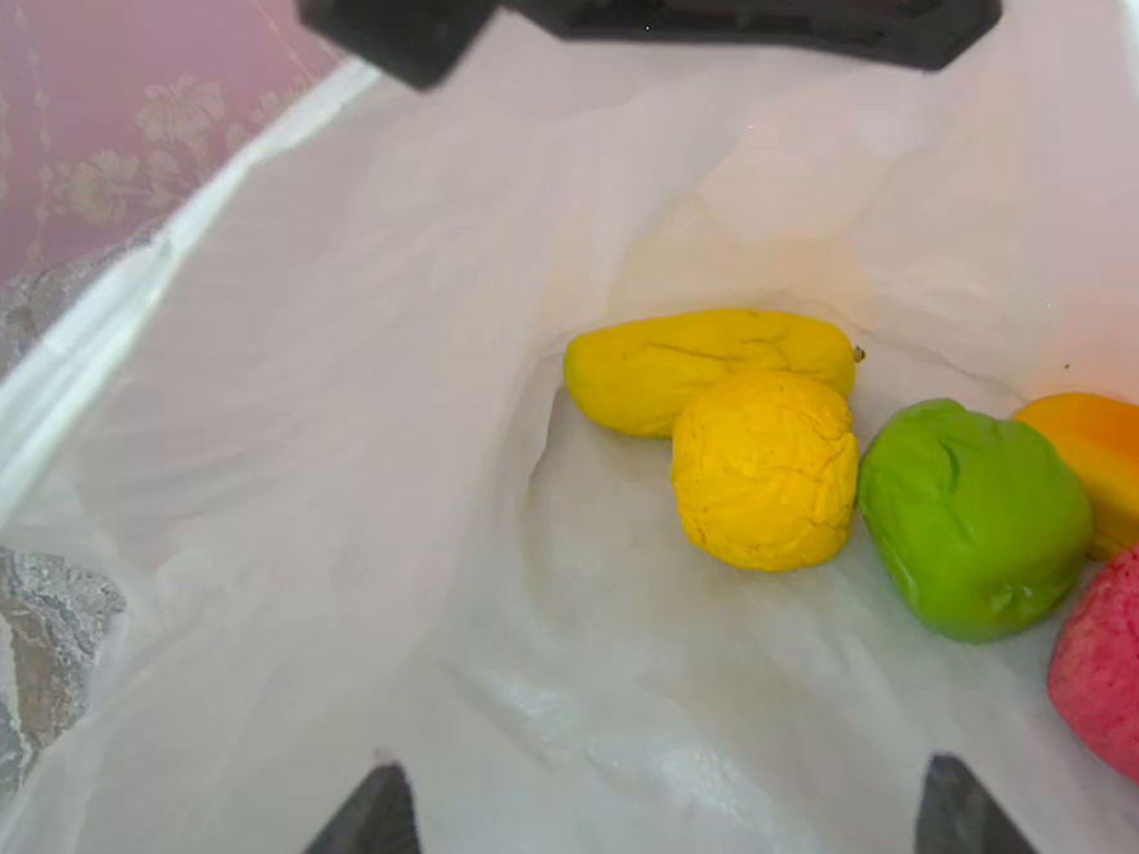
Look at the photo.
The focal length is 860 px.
If the yellow fruit @ [768, 441] had been mistakenly moved to exactly where the green fruit @ [971, 500] is, which way would it need to go back in the image, right or left? Format: JSON
Answer: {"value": "left"}
Moving a pointer leftward across the image, is the green fruit @ [971, 500] reached after the yellow fruit @ [768, 441]? Format: JSON
Answer: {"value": "no"}
